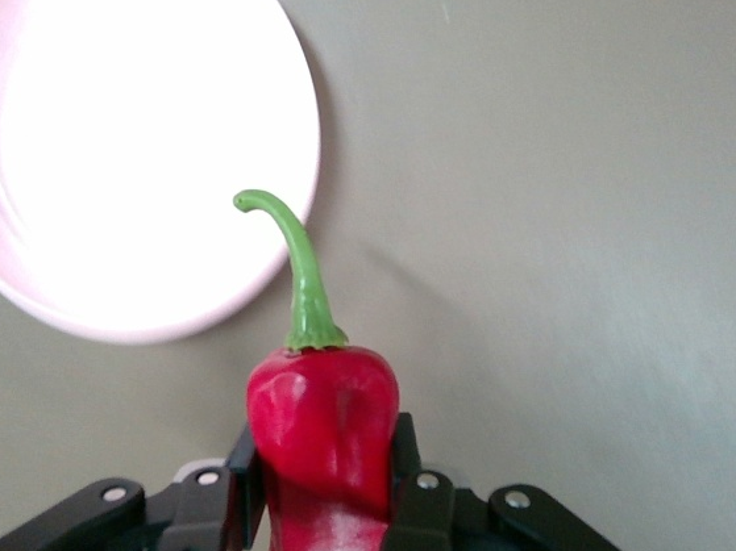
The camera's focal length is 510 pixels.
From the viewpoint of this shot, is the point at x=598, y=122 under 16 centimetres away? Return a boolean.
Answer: false
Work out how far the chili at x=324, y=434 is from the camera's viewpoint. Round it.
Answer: roughly 12 centimetres
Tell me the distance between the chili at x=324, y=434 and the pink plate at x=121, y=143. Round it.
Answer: roughly 20 centimetres
